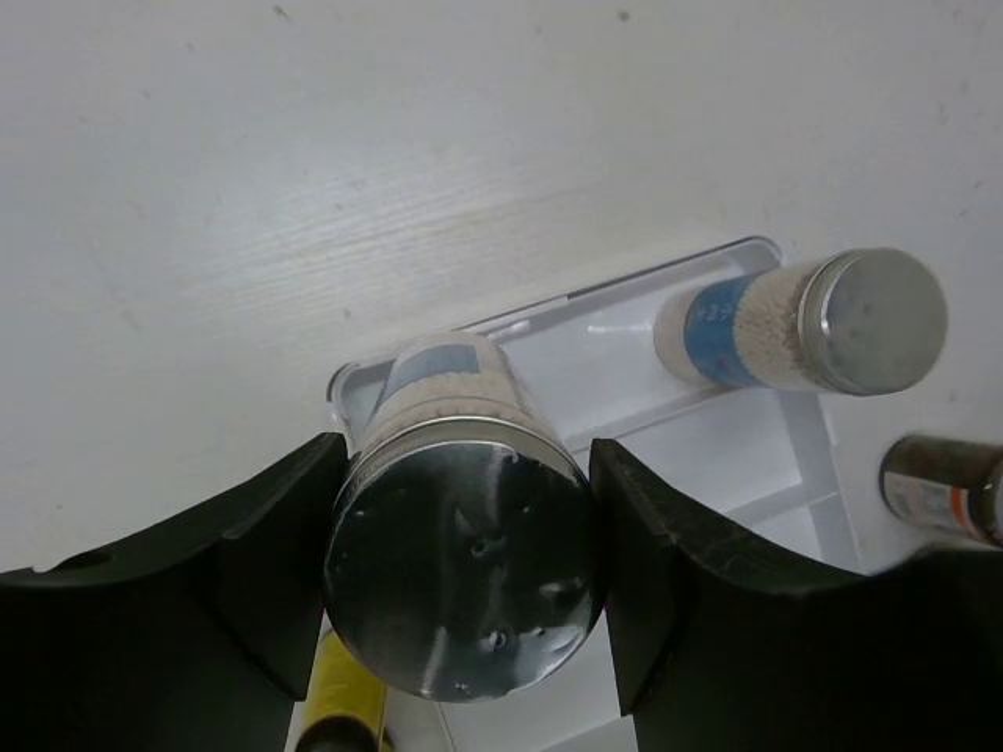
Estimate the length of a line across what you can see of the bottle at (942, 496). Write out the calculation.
Physical size ≈ 5.6 cm
Edges: (938, 529), (950, 439)
Apparent size = √((950 - 938)² + (529 - 439)²) = 91 px
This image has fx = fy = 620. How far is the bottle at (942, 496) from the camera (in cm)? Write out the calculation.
Distance = focal length · physical size / apparent size = 620 · 5.6 / 91 = 38.2 cm
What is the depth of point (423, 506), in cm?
11.0
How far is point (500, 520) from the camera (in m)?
0.112
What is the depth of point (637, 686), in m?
0.101
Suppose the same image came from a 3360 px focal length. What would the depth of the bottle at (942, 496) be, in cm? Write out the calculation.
Distance = focal length · physical size / apparent size = 3360 · 5.6 / 91 = 206.8 cm
